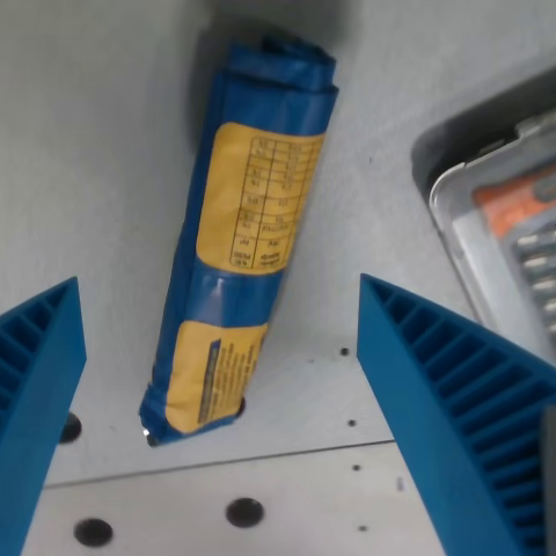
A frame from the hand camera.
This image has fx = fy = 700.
Edge to edge, the blue bag at (242, 238) spans 1.5 in.
The estimated length of the blue bag at (242, 238) is 5.7 in.
